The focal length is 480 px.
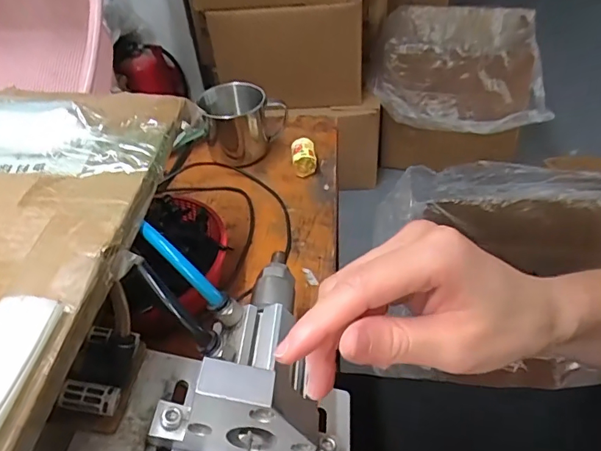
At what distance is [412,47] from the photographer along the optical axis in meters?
1.30

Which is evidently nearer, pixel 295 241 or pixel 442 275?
pixel 442 275

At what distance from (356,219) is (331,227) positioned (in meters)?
1.00

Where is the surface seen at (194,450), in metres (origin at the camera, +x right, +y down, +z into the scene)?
(-0.060, 0.126, 0.269)

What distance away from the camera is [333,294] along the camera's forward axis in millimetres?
187

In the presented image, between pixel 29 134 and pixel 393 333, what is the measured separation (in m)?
0.27

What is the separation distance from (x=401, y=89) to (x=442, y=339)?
1343 millimetres

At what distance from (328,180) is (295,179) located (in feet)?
0.12

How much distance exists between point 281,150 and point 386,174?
1.23m

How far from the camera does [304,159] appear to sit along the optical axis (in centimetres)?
50.6

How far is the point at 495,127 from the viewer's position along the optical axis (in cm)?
143.4

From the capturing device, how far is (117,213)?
264 mm

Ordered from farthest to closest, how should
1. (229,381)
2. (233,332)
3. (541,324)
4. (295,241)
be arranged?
(295,241) > (233,332) > (229,381) > (541,324)

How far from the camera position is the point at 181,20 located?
1.64 metres

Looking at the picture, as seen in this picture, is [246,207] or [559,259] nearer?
[246,207]

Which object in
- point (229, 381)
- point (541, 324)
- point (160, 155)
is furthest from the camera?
point (160, 155)

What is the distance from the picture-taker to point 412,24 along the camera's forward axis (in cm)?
143.2

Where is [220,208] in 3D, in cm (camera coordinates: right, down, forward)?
(-8.2, -1.8, 48.8)

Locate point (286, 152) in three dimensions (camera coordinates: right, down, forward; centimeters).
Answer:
(-1.6, -8.6, 55.7)

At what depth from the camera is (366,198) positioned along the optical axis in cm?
151.2

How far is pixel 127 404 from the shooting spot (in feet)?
0.92

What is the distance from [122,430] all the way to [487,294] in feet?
0.69

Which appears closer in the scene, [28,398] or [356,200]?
[28,398]
